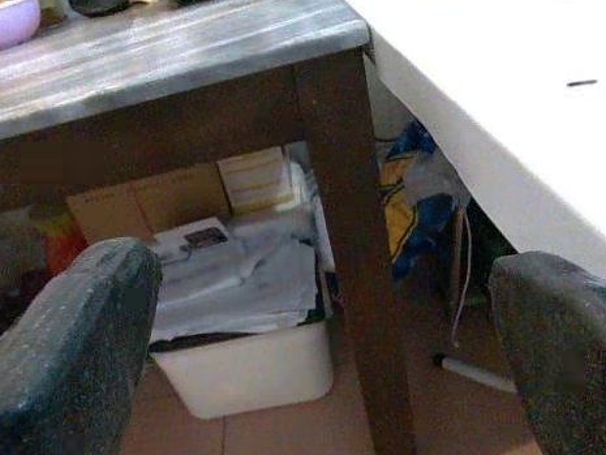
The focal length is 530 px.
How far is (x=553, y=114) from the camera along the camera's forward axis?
0.668ft

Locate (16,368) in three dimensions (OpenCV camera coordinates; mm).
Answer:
(-34, 16, 59)

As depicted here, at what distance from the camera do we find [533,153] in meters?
0.185

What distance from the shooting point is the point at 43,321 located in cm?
6.7

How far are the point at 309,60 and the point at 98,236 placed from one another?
743 mm

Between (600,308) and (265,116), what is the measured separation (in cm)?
42.9

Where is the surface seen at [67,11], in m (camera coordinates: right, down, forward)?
(-0.453, -0.415, 0.989)

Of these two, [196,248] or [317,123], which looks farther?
[196,248]

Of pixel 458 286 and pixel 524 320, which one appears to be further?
pixel 458 286

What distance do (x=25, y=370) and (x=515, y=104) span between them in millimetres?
209

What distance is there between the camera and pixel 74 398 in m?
0.064

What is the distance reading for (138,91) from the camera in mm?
429

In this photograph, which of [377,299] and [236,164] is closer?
[377,299]

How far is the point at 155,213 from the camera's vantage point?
1.027 metres

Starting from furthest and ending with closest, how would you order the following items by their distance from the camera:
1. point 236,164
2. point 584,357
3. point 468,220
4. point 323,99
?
point 236,164, point 468,220, point 323,99, point 584,357

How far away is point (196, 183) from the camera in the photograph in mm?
1016

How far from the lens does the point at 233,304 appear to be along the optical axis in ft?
2.916

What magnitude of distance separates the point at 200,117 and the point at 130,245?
402 millimetres

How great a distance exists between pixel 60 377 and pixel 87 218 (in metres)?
1.037

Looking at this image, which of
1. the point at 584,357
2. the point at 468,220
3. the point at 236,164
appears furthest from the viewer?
the point at 236,164

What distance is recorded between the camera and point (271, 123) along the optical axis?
0.486m

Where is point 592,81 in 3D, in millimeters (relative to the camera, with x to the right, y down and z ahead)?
(115, -58, 219)

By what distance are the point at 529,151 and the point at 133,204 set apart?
919 millimetres
